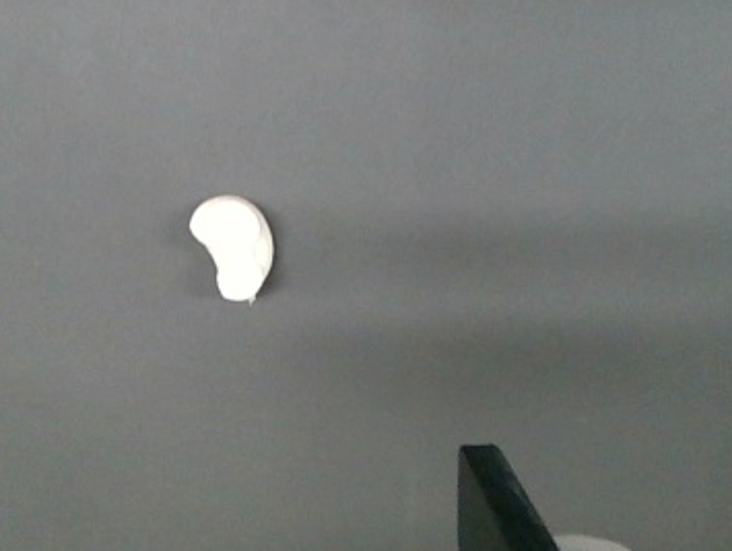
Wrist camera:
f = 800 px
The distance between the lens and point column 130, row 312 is 51.8 cm.
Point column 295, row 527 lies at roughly 56.2 cm from the camera.
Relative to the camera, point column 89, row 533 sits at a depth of 55.7 cm.
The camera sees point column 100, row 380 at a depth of 52.9 cm.
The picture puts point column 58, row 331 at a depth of 51.9 cm.
